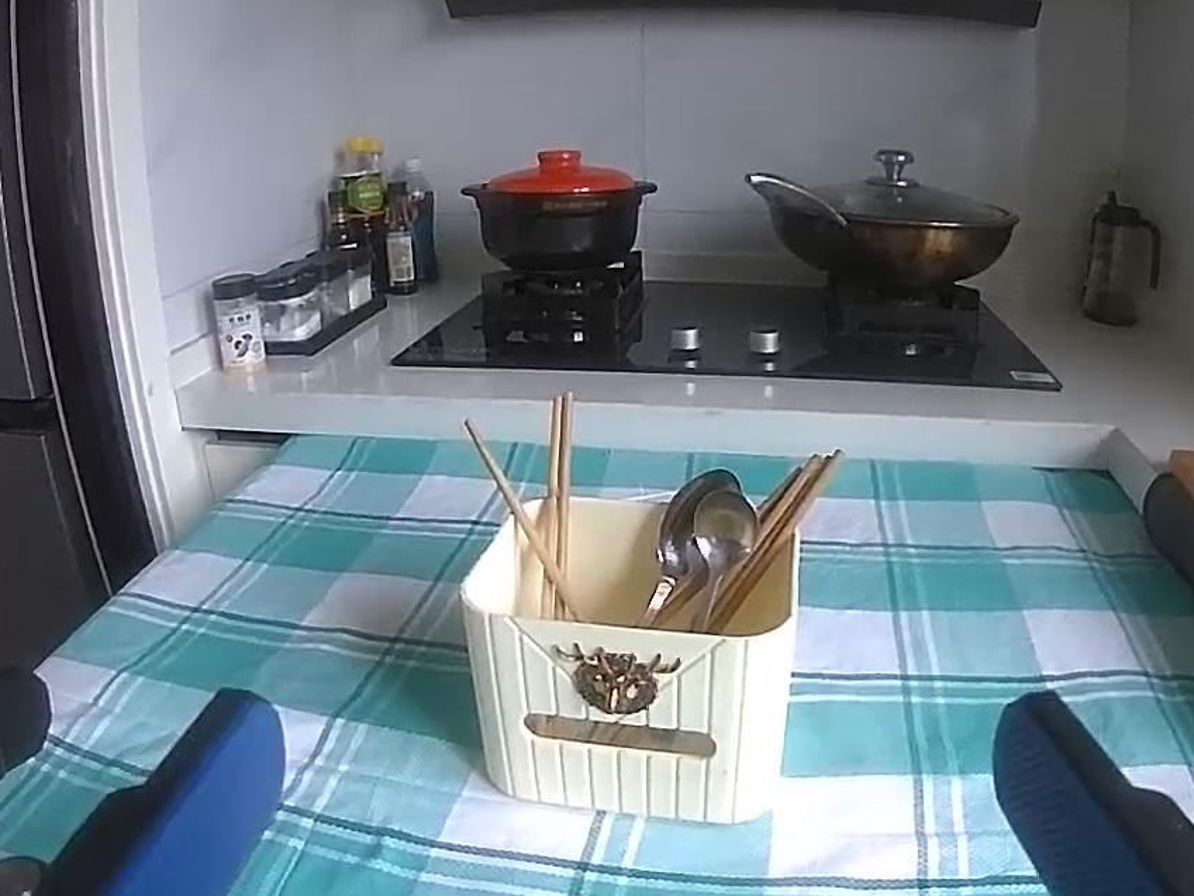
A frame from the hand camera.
Query: Which way should the gripper drift, right or left, to bump into the wok?
Options: left | right
Result: right
Query: Where, left or right, would the wok be in a left-right mirrored copy of the picture?
Options: right | left
Result: left
